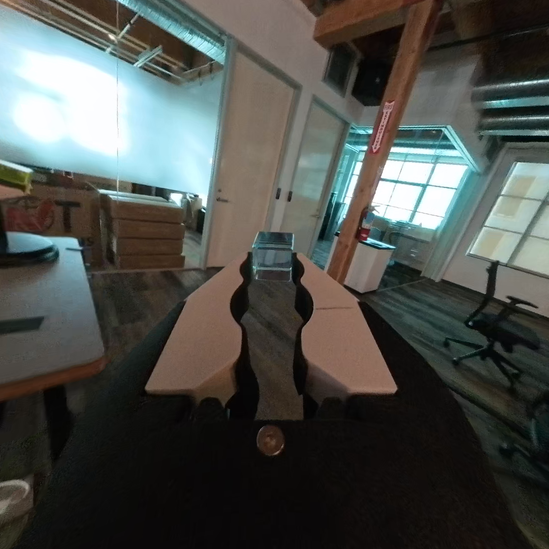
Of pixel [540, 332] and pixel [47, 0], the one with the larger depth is pixel [540, 332].
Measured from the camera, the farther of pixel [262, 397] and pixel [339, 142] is pixel [339, 142].
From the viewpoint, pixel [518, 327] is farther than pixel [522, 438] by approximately seventy-one centimetres.
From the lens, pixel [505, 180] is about five hundred centimetres away.
